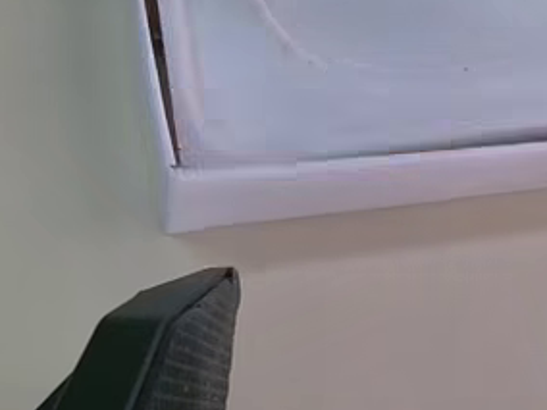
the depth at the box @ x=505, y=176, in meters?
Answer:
About 0.158 m
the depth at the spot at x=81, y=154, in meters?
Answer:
About 0.161 m
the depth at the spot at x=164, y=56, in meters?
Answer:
About 0.162 m
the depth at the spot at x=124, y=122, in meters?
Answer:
About 0.165 m
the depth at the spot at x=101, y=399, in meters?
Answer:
About 0.067 m
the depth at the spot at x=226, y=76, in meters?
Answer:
About 0.148 m
